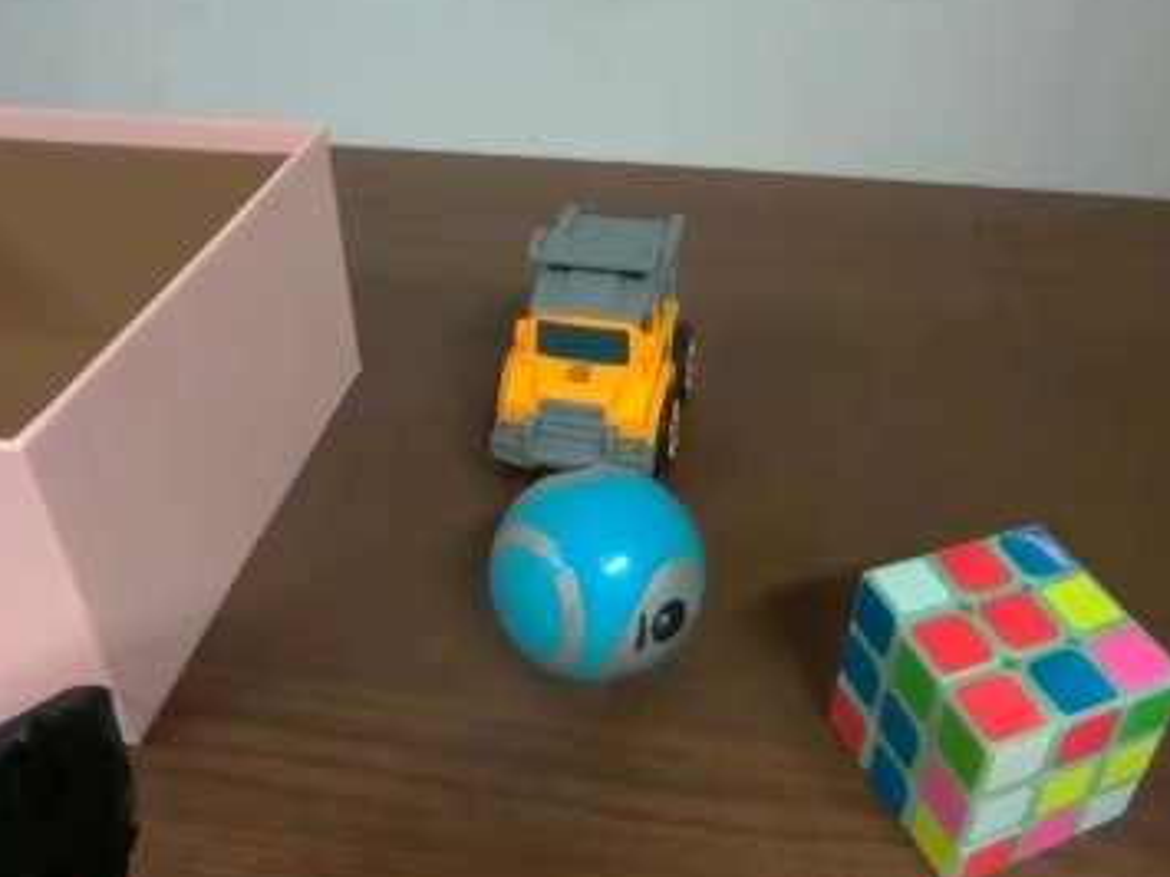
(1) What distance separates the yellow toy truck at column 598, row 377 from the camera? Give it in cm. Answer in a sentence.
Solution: In camera coordinates, the yellow toy truck at column 598, row 377 has a depth of 36.0 centimeters.
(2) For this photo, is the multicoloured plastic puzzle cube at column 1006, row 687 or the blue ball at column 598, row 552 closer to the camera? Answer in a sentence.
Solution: Of the multicoloured plastic puzzle cube at column 1006, row 687 and the blue ball at column 598, row 552, the one in front from the camera's view is the multicoloured plastic puzzle cube.
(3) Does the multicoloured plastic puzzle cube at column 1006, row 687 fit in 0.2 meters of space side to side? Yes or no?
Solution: Yes
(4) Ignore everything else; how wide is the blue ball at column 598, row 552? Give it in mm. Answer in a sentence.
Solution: The breadth of the blue ball at column 598, row 552 is about 57 millimeters.
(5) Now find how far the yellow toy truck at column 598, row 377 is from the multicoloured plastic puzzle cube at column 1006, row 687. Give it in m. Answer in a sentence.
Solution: The yellow toy truck at column 598, row 377 lies at a distance from the multicoloured plastic puzzle cube at column 1006, row 687 of about 0.169 meters.
